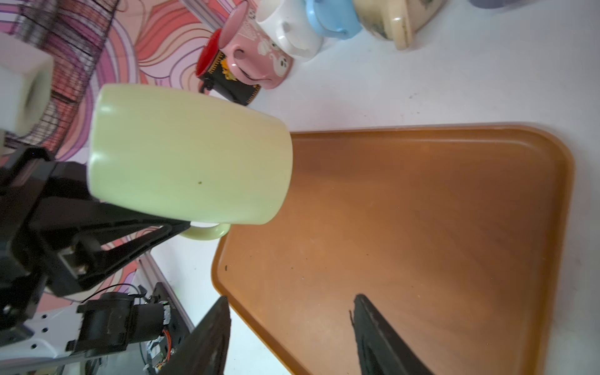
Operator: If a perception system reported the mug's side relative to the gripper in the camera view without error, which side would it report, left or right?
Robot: left
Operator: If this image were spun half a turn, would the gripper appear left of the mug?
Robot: yes
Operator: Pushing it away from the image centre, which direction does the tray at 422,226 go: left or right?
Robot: right
